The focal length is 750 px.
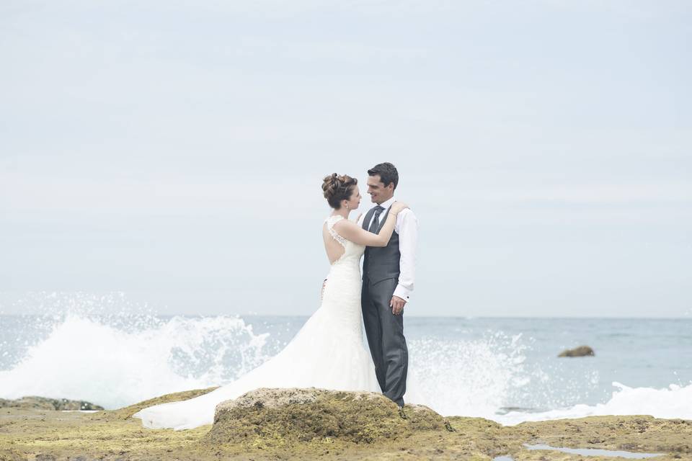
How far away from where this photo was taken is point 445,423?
21.8ft

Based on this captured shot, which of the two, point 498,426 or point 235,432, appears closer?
point 235,432

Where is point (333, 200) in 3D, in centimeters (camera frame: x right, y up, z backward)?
(-13, 31, -768)

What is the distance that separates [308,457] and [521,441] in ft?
6.02

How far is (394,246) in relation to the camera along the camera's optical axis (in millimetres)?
7422

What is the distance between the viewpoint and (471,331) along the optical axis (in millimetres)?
54281

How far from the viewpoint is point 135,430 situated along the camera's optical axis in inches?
313

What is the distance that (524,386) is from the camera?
75.1 ft

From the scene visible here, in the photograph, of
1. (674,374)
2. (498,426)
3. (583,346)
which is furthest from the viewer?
(583,346)

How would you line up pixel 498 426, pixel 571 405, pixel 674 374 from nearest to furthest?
1. pixel 498 426
2. pixel 571 405
3. pixel 674 374

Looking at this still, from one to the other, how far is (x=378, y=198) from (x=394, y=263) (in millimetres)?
697

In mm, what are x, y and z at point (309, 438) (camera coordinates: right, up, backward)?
(-297, -1698, -6121)

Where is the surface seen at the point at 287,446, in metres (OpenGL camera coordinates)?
(-0.47, -1.74, -6.03)

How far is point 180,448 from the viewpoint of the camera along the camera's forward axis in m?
6.30

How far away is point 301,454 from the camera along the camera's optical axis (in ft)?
19.2

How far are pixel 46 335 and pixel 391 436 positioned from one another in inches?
479

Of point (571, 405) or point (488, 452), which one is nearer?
point (488, 452)

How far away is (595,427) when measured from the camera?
7.25m

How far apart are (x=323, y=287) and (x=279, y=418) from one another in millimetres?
1948

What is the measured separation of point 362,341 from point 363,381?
43 centimetres

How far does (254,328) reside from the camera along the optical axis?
5994cm

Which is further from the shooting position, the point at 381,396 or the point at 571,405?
the point at 571,405

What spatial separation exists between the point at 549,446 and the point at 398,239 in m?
2.40
